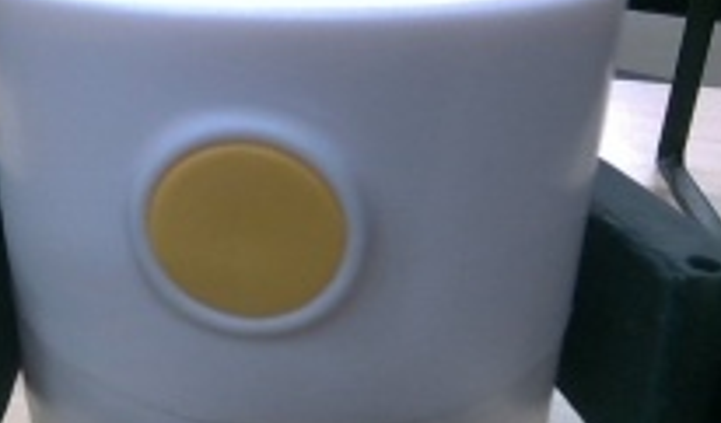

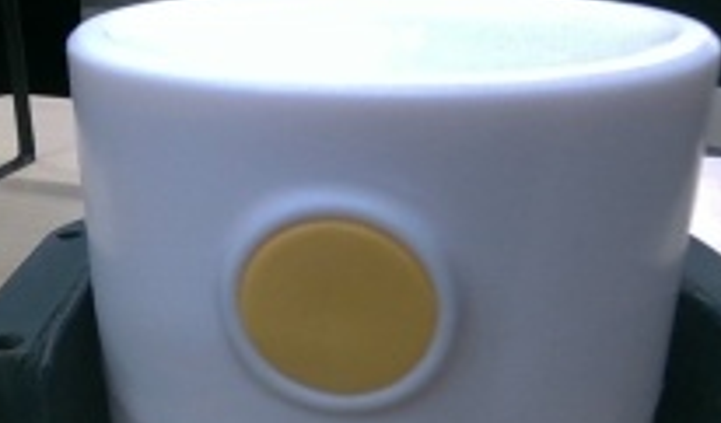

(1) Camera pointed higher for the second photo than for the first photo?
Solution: Yes.
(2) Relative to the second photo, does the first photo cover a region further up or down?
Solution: Down.
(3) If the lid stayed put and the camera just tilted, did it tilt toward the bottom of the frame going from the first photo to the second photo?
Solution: No.
